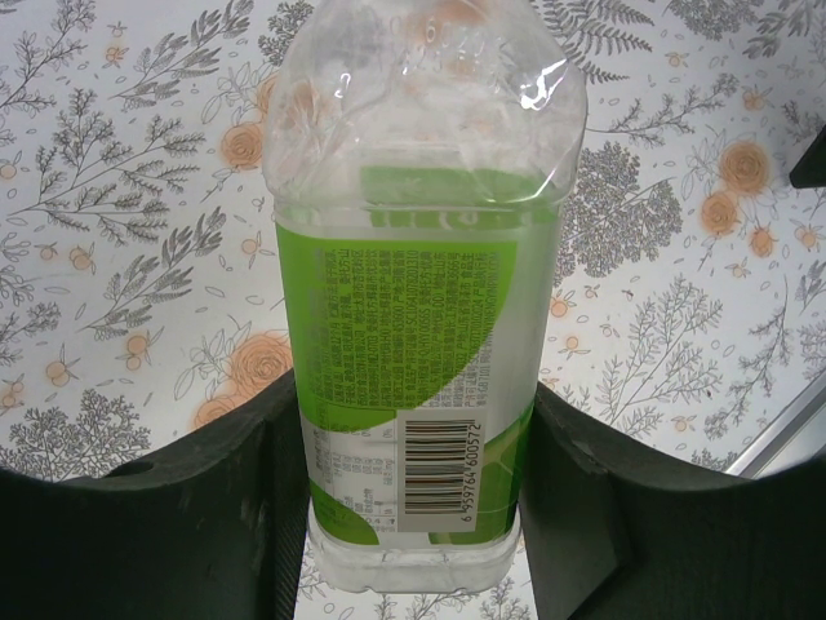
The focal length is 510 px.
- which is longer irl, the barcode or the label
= label
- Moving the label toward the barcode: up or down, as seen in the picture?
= down
